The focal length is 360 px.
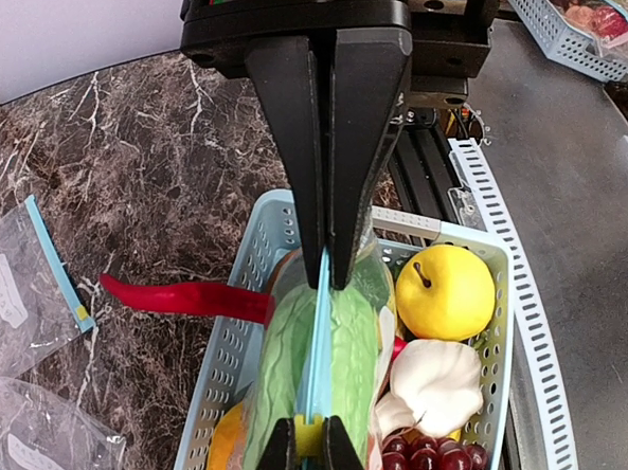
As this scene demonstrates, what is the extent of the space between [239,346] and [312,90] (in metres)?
0.235

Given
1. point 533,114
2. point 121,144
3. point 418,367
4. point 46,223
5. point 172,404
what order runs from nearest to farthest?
1. point 418,367
2. point 172,404
3. point 46,223
4. point 121,144
5. point 533,114

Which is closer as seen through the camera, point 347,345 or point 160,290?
point 347,345

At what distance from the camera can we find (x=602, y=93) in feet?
1.616

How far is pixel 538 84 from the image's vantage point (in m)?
0.481

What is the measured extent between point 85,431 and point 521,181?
0.546 m

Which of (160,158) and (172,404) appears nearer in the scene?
(172,404)

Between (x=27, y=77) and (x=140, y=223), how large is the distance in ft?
1.709

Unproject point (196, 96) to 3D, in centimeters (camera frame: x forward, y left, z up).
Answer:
(45.3, 15.9, 18.9)

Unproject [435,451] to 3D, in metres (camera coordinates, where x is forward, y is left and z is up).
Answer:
(0.197, -0.080, -0.139)

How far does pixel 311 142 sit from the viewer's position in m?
0.099

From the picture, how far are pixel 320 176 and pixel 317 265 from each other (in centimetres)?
2.8

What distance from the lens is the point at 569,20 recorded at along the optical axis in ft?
1.418

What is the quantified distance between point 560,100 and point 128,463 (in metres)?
0.741

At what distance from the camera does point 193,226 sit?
36.3 centimetres

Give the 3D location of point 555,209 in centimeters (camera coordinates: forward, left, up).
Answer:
(37.5, -29.4, 3.2)

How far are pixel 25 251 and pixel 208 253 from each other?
0.241 meters

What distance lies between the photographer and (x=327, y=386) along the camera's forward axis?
3.96 inches

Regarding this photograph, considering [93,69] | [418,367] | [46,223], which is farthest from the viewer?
[93,69]

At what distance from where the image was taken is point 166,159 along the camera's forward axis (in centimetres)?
40.3

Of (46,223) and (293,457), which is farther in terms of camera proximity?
(46,223)

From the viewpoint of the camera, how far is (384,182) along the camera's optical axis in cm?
38.5

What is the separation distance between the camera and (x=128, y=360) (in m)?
0.298
